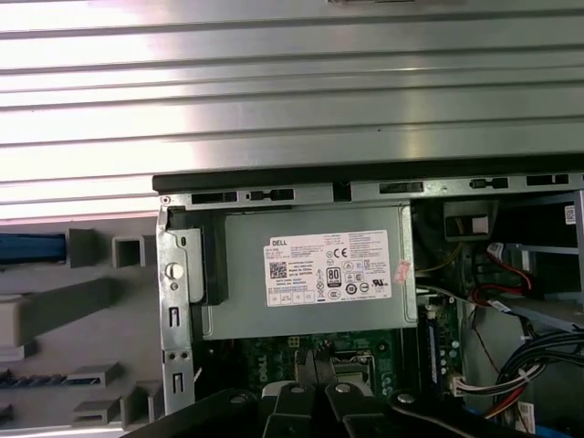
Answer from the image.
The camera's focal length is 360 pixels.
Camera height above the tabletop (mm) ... 378
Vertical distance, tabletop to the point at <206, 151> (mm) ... 0
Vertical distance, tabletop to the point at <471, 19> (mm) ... 0
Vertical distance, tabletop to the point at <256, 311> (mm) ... 153
